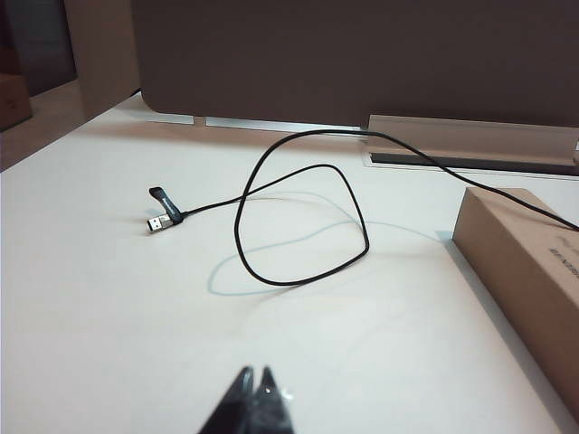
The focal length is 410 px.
How far apart are the point at (477, 209) and the point at (378, 297) in real space, point to point? In cm, please. Roughly is fine.
approx. 14 centimetres

How far apart are the point at (495, 161) and the point at (226, 182) in real space, point to point? In cm, please. Roughly is fine.
approx. 46 centimetres

How far apart are the point at (48, 210) and the point at (12, 203) in real space, point to point? In cm, please. Roughly is fine.
approx. 5 centimetres

Compute the depth of the point at (48, 210) in camera coordinates. In cm, please. Roughly is fine.
approx. 48 centimetres

camera to the point at (378, 297) distance pls
In cm, please. Roughly is fine.
approx. 37 centimetres

Which of these two is further from the camera: the point at (177, 344), the point at (226, 182)?
the point at (226, 182)

Do you think the point at (477, 209) or the point at (12, 203) is closer to the camera?
the point at (477, 209)

